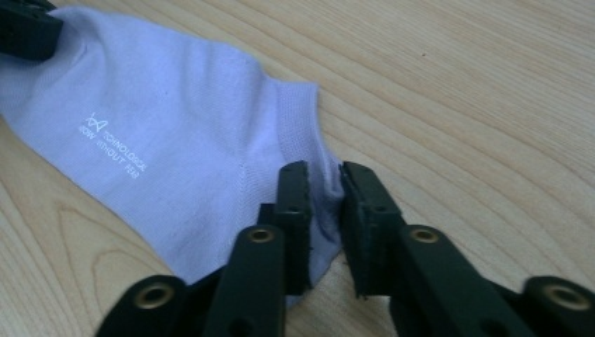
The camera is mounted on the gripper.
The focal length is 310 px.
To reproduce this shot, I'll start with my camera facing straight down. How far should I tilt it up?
26 deg
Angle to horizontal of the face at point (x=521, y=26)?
0 deg
